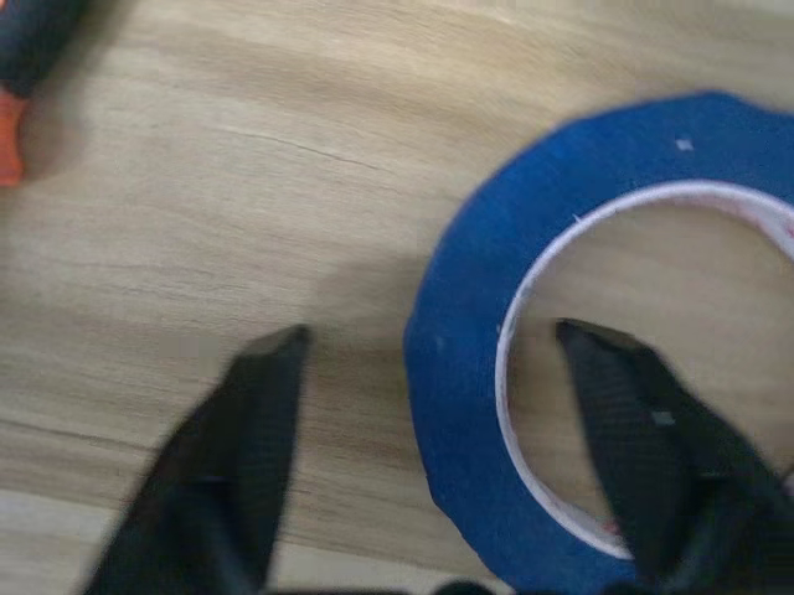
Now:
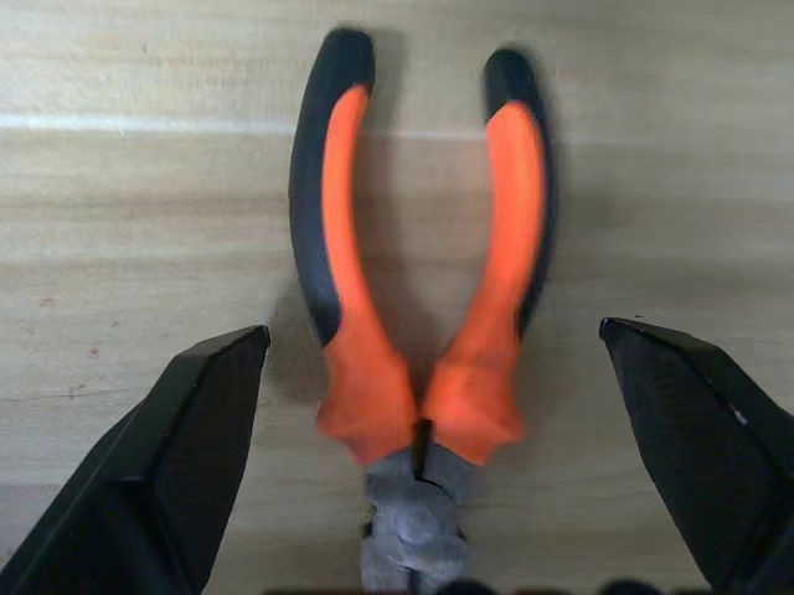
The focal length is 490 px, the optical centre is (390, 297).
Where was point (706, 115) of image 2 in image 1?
out of view
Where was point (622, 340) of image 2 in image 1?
on the gripper
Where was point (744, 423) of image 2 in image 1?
on the gripper
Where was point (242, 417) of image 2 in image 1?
on the gripper
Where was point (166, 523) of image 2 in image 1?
on the gripper
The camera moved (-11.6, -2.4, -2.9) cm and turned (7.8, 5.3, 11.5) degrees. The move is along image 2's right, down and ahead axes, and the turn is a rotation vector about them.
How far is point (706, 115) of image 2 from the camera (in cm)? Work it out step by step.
In image 1: out of view, so can't triangulate
Depth by eye ≈ 13.7 cm
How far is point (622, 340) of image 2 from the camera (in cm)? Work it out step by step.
In image 1: it moves with the camera, so can't triangulate
Depth by eye ≈ 9.6 cm
